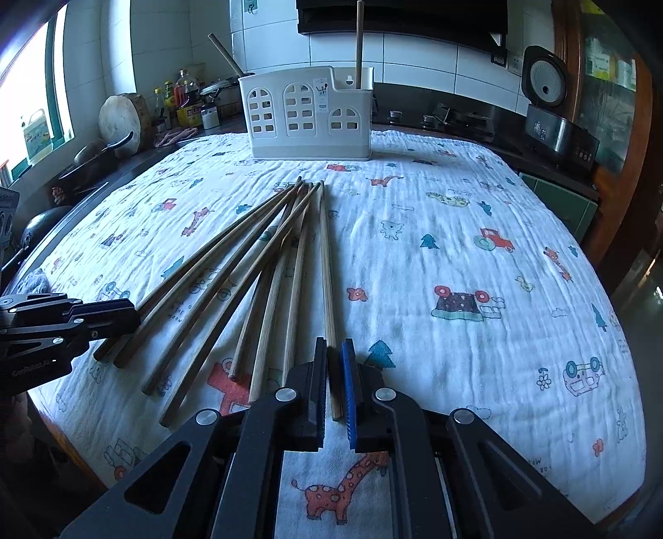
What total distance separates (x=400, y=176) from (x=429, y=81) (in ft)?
3.222

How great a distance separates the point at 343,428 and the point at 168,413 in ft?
0.295

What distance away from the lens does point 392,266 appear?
0.176 m

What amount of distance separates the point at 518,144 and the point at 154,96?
147.8 cm

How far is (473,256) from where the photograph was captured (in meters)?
0.183

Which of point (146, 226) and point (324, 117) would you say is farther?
point (324, 117)

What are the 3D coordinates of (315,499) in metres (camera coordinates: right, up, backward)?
(-0.007, -0.093, -0.080)

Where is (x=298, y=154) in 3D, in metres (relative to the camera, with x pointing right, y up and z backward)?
(-0.047, 0.189, -0.344)

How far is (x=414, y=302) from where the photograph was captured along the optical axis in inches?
6.02

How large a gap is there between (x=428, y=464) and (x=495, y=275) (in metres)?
0.167

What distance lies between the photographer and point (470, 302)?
5.93 inches

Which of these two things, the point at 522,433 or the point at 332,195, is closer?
the point at 522,433

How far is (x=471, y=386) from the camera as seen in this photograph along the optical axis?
112 millimetres

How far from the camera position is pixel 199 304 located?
149 millimetres

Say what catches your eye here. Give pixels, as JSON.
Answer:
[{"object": "rice cooker", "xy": [546, 108]}]

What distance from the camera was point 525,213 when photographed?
9.39 inches

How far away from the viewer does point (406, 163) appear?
0.331 metres
